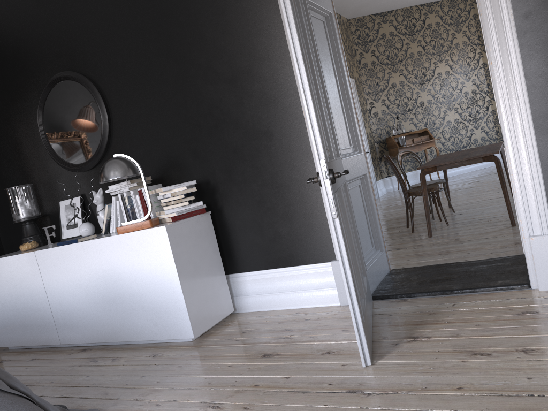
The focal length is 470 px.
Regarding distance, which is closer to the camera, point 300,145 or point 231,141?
point 300,145

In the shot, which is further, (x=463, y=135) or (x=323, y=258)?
(x=463, y=135)

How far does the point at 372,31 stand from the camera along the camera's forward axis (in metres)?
10.5

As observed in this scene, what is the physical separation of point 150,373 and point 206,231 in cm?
115

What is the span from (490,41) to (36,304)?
4.04 meters

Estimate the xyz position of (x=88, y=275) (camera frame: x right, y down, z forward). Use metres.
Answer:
(-1.48, 0.49, 3.78)

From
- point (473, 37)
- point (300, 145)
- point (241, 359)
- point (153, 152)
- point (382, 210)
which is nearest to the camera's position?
point (241, 359)

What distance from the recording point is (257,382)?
255 cm

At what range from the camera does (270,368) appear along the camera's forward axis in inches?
106

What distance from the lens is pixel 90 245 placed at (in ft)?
12.2

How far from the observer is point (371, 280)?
142 inches

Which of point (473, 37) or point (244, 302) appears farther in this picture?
point (473, 37)

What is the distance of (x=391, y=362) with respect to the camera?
2.42 metres

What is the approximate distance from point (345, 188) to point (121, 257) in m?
1.75

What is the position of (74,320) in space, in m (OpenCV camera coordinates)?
(-1.67, 0.88, 3.97)

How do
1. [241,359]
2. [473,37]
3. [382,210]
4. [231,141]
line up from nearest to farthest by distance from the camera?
[241,359], [231,141], [382,210], [473,37]

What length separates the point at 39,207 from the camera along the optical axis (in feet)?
16.0

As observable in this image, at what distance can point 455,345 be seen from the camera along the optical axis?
96.2 inches

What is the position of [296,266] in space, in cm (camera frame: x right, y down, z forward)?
(18, 40, 366)

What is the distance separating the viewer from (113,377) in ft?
10.3

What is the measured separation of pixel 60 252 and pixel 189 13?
7.14 ft

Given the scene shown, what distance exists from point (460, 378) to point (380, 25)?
9826mm

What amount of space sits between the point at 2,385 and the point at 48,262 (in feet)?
5.72
